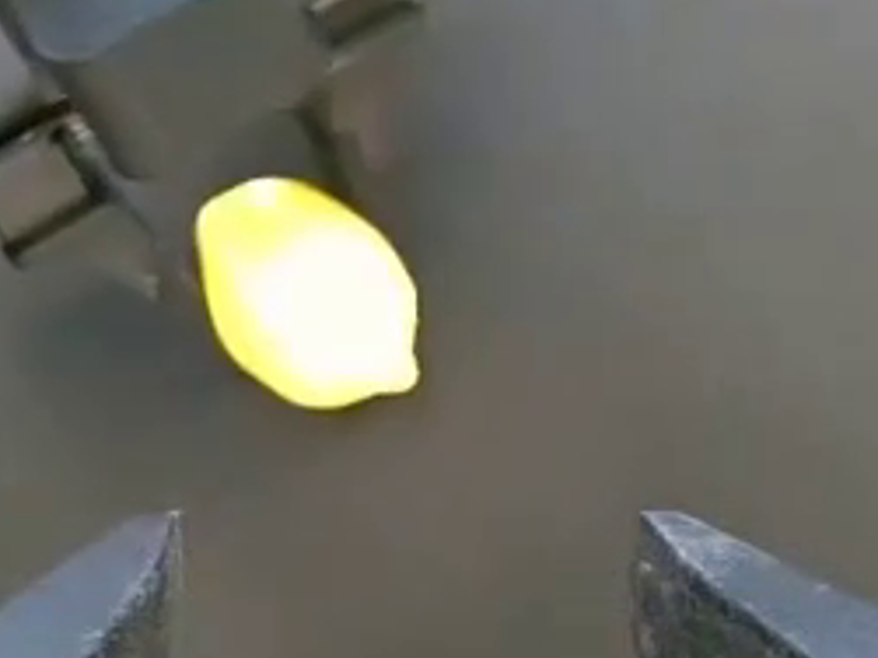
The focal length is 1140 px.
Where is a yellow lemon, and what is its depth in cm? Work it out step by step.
Position in the image: (306, 281)
Endpoints: (291, 181), (329, 408)
Size in the image = sqrt((329 - 291)^2 + (408 - 181)^2) = 230 px
Physical size: about 6.1 cm
Depth = focal length * physical size / size in the image = 1140 * 6.1 / 230 = 30.2 cm
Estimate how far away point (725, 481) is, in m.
0.31
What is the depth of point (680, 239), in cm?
32.6
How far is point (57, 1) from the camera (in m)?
0.22
